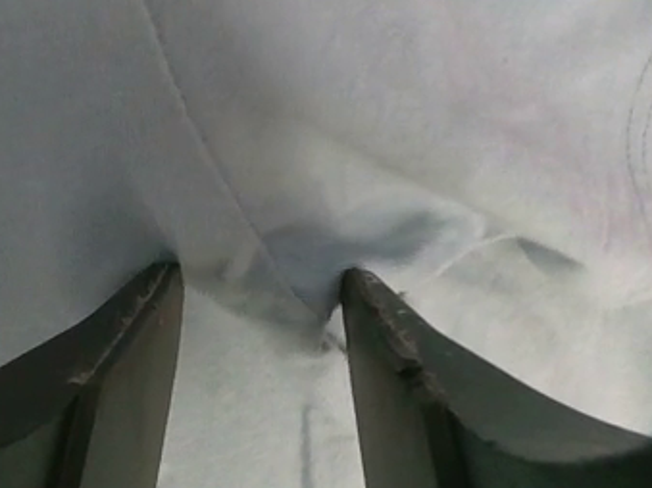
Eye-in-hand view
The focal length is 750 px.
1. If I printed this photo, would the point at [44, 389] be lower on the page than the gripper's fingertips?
Yep
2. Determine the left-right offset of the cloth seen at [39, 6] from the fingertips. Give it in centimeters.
Left: 3.6 cm
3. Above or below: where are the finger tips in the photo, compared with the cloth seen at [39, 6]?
Below
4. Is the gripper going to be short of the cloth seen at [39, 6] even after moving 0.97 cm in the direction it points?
Yep
